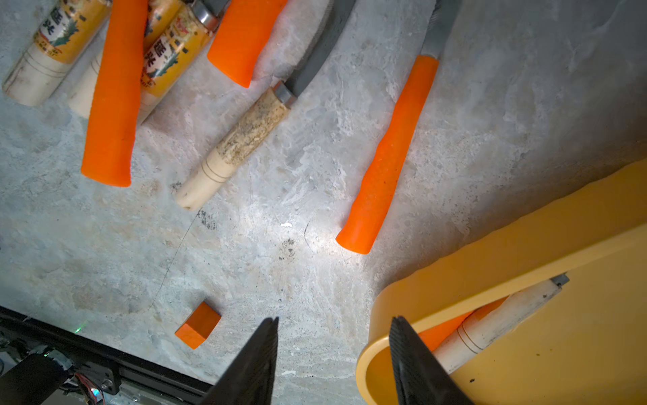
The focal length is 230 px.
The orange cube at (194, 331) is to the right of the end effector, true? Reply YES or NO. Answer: NO
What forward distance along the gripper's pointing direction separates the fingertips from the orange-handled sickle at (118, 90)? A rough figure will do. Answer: Roughly 10 centimeters.
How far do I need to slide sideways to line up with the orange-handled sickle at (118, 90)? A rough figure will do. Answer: Looks like 14 centimeters left.
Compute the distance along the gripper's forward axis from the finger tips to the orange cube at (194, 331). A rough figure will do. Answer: Around 10 centimeters to go.
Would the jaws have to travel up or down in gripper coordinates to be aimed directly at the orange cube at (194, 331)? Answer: Shift down.
